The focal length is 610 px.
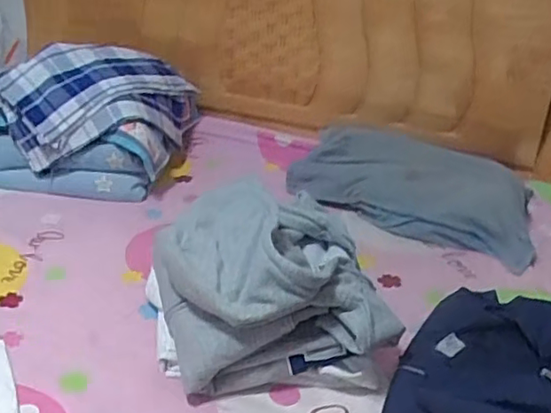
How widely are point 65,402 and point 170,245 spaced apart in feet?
0.932

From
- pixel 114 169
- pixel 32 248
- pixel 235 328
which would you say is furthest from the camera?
pixel 114 169

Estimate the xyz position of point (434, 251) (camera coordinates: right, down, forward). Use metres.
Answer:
(0.354, 0.100, 1.385)

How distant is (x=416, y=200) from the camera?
146.6cm

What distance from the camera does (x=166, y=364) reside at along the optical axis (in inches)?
38.28

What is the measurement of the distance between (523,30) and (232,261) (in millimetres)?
947

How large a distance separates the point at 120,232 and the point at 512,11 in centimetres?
104.3

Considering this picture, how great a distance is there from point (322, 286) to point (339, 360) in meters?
0.134

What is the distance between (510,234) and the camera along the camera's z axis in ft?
4.707

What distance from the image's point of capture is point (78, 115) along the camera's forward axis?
1.470m

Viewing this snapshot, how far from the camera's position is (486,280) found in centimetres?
132.0

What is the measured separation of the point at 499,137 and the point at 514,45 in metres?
0.217

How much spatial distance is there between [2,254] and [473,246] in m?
1.018

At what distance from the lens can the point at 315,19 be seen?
1612mm

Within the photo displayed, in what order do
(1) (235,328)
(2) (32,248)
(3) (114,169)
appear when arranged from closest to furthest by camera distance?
(1) (235,328), (2) (32,248), (3) (114,169)

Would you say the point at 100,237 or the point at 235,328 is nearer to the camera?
the point at 235,328

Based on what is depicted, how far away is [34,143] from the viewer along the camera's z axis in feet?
4.812

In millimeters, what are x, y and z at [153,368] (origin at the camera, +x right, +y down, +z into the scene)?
(-202, 267, 1000)

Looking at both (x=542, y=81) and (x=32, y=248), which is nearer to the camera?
(x=32, y=248)

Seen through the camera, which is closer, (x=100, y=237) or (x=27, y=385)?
(x=27, y=385)

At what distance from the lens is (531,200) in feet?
4.848

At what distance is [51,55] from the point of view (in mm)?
1473

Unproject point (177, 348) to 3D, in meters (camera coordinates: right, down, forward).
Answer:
(-0.154, 0.222, 0.947)
